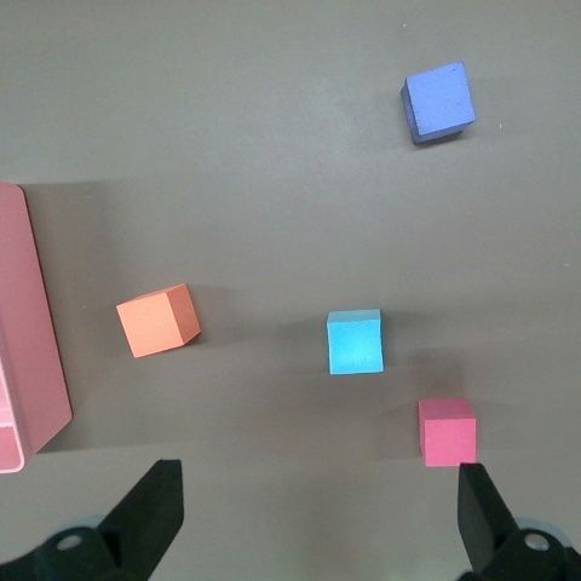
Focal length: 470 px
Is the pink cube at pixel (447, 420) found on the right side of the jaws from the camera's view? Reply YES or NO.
YES
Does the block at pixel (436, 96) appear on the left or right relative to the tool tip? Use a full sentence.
The lateral correction needed for the block at pixel (436, 96) is to the right.
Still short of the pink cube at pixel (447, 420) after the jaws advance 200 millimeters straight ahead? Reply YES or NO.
YES
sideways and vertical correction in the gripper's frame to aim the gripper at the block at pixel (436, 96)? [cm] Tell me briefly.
Go 9.3 centimeters right and 23.3 centimeters up.
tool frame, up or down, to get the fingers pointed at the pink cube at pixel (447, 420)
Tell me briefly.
Go down.
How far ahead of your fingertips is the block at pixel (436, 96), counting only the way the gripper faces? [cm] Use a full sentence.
Along where the gripper points, the separation between its tips and the block at pixel (436, 96) is 32.2 centimeters.
